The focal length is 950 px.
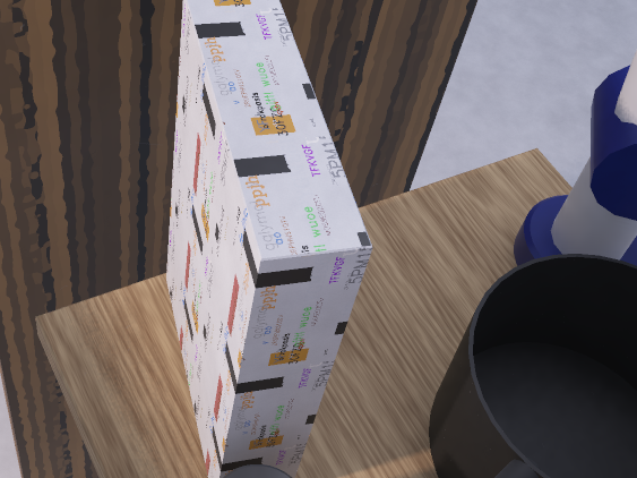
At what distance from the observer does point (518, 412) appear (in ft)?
2.42

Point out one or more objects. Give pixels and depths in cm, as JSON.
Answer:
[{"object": "box", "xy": [256, 233], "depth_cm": 44.1}, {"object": "pot", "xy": [594, 404], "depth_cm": 75.2}]

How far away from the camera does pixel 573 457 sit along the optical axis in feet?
2.36

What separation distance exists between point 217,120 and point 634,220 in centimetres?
39.9

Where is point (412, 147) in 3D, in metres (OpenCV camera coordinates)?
(0.109, -0.106, 1.110)

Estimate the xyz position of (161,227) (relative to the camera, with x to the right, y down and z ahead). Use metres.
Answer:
(-0.164, -0.012, 0.978)

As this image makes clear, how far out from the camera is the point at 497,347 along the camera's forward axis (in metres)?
0.77

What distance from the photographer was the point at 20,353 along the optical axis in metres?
1.02

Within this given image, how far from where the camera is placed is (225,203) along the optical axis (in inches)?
19.47

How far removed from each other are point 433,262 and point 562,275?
5.37 inches

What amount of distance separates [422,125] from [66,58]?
467 mm

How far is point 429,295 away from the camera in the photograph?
2.617ft

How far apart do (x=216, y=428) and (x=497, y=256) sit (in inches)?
13.29

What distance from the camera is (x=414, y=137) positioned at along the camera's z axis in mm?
1095

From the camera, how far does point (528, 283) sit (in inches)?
27.83
